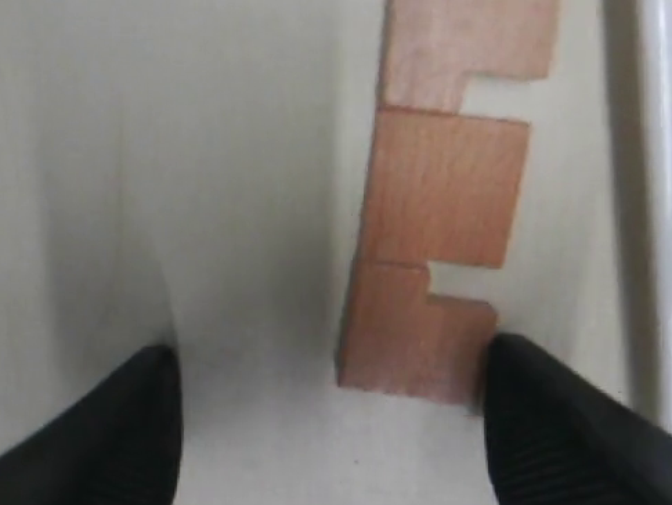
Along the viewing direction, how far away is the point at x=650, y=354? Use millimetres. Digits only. 128
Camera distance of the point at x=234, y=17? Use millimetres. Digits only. 104
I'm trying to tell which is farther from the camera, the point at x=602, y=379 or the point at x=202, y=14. point at x=602, y=379
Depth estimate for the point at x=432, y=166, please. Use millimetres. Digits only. 113
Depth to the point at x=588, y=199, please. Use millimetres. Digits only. 119
